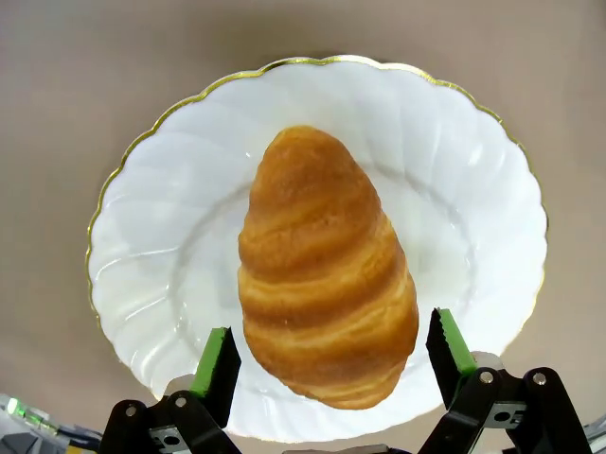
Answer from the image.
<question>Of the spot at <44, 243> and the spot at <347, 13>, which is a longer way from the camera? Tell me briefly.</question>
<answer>The spot at <44, 243>, I'd say.</answer>
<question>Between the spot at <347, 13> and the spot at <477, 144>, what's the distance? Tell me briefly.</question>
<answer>Roughly 6.7 cm.</answer>
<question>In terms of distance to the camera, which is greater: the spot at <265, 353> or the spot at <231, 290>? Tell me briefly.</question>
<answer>The farther one is the spot at <231, 290>.</answer>
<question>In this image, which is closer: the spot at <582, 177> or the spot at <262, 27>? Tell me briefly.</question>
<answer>Pretty sure it's the spot at <262, 27>.</answer>
